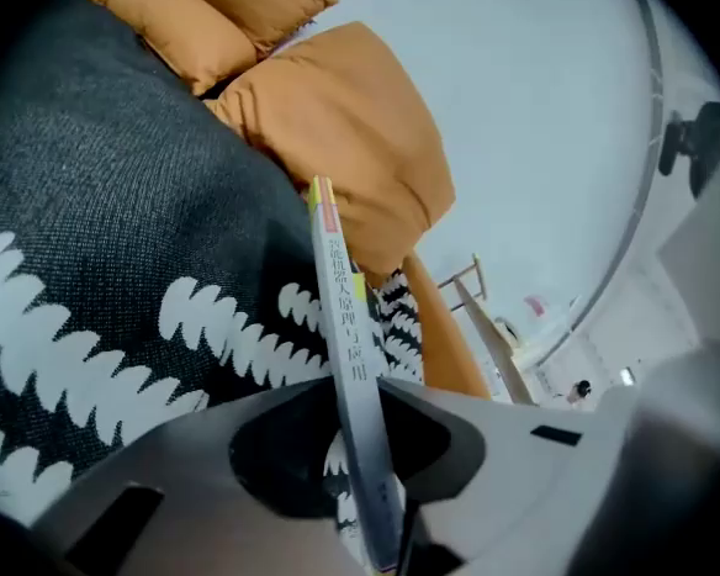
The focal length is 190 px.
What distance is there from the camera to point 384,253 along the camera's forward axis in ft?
1.34

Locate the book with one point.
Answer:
(350, 338)

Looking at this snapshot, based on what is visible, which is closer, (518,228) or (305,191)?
(305,191)

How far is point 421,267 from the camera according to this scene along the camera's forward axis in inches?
21.41

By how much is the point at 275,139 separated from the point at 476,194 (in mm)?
707

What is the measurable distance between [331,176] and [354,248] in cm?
14.6

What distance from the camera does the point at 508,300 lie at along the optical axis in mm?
1079

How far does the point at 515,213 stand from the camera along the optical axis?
0.68 meters

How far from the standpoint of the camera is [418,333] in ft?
1.23

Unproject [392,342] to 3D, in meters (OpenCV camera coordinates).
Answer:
(0.063, 0.105, 0.351)

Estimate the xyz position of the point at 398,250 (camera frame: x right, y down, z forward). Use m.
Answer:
(0.091, -0.086, 0.428)

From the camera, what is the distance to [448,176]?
1.380ft

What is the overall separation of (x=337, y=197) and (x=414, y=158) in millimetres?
190

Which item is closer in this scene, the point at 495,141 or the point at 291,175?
the point at 291,175

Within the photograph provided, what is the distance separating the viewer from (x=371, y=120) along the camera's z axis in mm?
266

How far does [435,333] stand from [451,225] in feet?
1.73

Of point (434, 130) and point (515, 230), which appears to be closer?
point (434, 130)

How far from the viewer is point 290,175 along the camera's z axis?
27.1 cm
